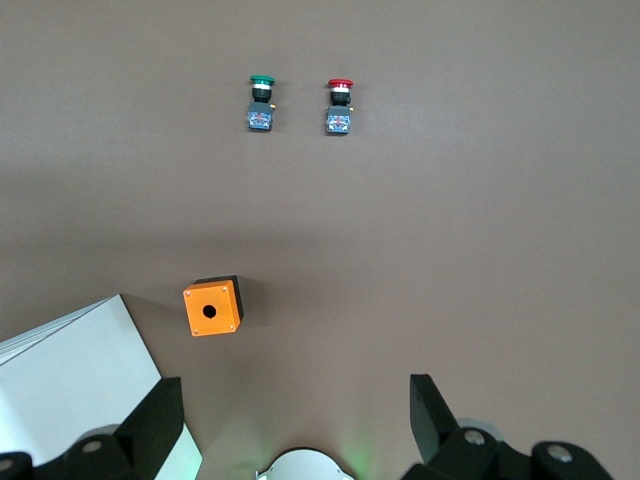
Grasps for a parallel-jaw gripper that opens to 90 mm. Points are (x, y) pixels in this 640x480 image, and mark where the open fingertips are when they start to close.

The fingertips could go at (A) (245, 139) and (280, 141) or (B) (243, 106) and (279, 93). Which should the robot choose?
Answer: B

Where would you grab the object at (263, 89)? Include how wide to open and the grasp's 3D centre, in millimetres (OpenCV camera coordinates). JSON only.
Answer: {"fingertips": [[244, 103], [280, 104]], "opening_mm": 57, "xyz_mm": [-93, -214, 601]}

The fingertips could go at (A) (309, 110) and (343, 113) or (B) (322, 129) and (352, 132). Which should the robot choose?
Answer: B

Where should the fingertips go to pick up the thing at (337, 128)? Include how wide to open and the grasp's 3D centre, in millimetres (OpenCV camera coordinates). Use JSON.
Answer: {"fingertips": [[321, 106], [356, 108]], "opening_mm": 54, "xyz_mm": [26, -207, 599]}

